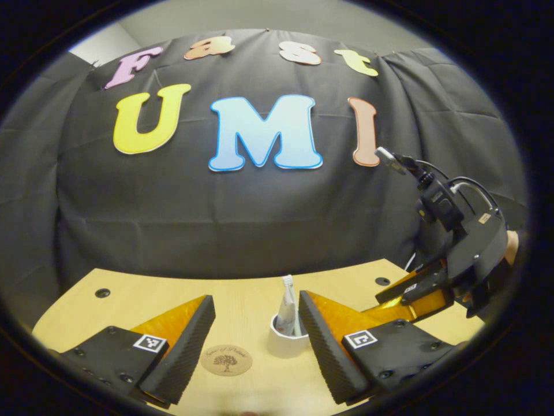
Could you check which is nearer to the camera, the point at x=338, y=124 or the point at x=151, y=184? The point at x=151, y=184
Could you check which is nearer to the camera, the point at x=172, y=292 or the point at x=322, y=188? The point at x=172, y=292
Where along the depth axis is the point at x=234, y=122, counting from the camera? Give it in cm. 59.3 centimeters
distance from camera to the point at x=223, y=97? Give it in cm. 57.4 centimeters
What distance is the point at x=152, y=120 from the camera at? Give it in cm. 51.5 centimeters
Length of the straight line joining the point at x=322, y=188 and the point at x=151, y=184? Give it in cm. 64.0 centimeters
